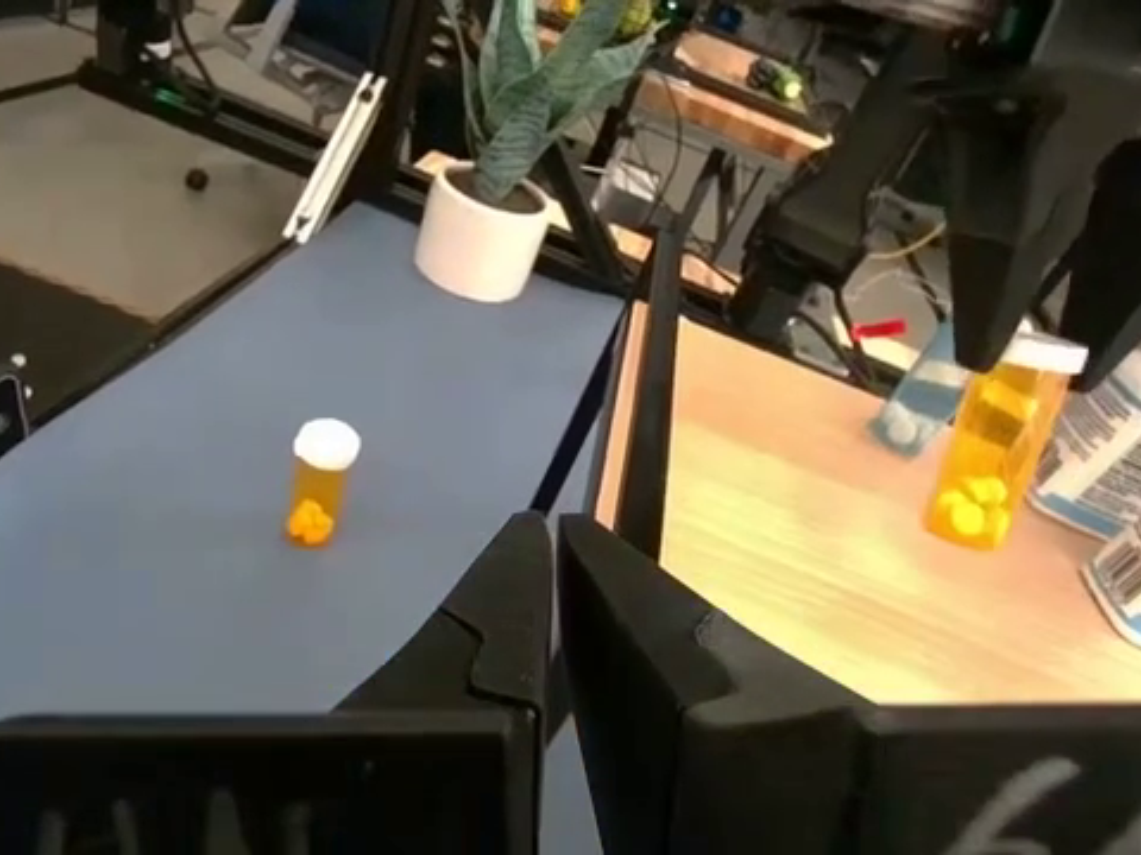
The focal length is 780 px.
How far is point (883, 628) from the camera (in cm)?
21.7
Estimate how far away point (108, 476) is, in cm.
36.1
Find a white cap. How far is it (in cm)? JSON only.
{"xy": [326, 442], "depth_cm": 33.5}
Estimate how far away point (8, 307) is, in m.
1.710
